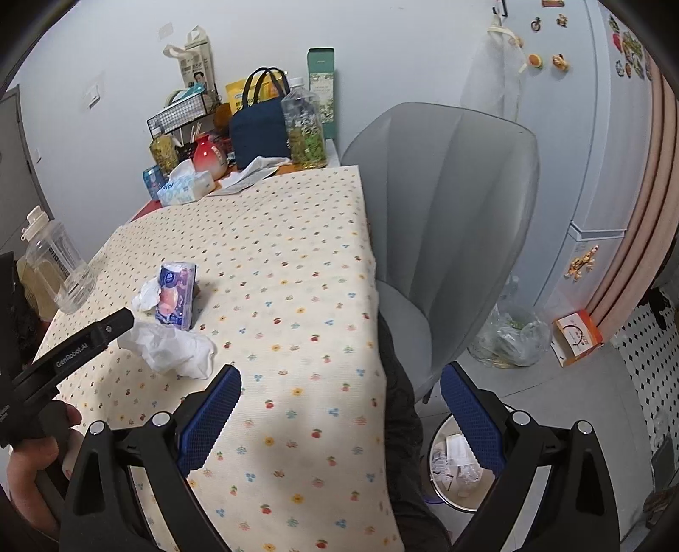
1. distance from camera to the plastic bag at pixel x=509, y=336, in centimeters?
Approximately 79.4 cm.
2. how far away is the pack at pixel x=176, y=295 from the grey chair at pixel x=446, y=212
[centimeters]
Approximately 47.6 cm.
3. Tell me which of the pack at pixel x=176, y=295 and the trash bin at pixel x=458, y=467 is more distant from the lens.
The trash bin.
4. Which one's further back, the spot at x=502, y=133 or the grey chair at pixel x=446, y=212?
The grey chair at pixel x=446, y=212.
5. Which one is deeper in the image, the spot at x=341, y=428 or the spot at x=469, y=271?
The spot at x=469, y=271.
6. Depth-wise, the spot at x=392, y=415 or the spot at x=359, y=111: which comes first?
The spot at x=392, y=415.
7. Need depth of the spot at x=448, y=385 from the camera. [centimeters]
Approximately 10.1 cm.
